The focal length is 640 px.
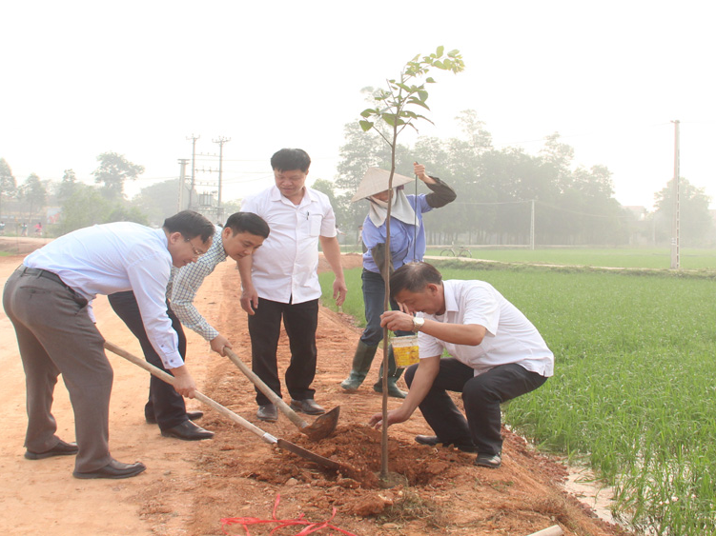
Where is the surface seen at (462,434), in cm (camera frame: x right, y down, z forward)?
(60, 96, 368)

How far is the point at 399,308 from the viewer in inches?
204

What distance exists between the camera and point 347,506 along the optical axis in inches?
108

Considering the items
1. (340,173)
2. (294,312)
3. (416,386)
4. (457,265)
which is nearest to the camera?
(416,386)

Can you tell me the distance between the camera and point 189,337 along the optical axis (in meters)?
7.70

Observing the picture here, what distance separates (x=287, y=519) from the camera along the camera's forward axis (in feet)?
8.66

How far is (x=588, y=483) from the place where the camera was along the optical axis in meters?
3.59

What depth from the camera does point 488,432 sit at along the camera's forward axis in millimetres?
3376

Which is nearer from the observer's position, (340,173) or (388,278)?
(388,278)

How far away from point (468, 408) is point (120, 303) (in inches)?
81.7

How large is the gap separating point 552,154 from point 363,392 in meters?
68.3

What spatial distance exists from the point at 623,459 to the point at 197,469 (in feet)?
7.76

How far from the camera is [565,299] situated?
11642mm

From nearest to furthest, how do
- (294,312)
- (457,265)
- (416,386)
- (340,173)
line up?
(416,386) < (294,312) < (457,265) < (340,173)

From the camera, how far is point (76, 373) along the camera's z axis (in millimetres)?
2952

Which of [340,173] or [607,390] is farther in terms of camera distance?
[340,173]

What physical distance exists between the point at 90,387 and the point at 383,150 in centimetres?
5450

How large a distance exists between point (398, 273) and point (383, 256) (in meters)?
1.66

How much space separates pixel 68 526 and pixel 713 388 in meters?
4.36

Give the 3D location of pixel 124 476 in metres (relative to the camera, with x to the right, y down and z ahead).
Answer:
(-1.14, 1.02, 3.09)

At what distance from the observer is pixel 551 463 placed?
3924 mm

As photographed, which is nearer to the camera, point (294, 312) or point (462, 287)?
point (462, 287)

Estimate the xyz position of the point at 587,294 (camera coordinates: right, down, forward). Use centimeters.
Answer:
(457, 53, 1274)
